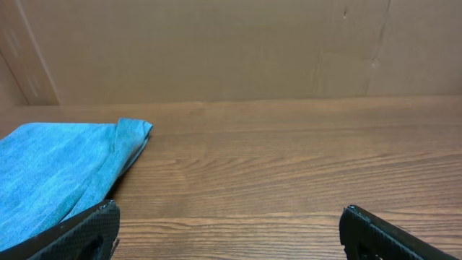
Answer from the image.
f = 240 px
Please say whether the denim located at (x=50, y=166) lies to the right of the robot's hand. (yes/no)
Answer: no
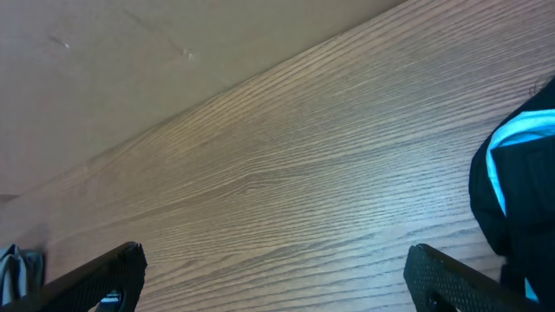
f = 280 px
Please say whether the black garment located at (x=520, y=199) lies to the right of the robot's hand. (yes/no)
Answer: yes
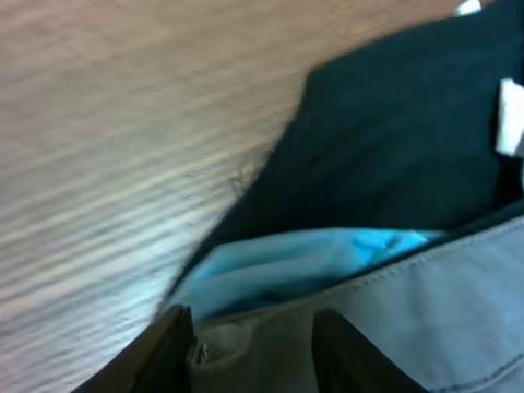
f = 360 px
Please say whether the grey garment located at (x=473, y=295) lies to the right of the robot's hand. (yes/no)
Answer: yes
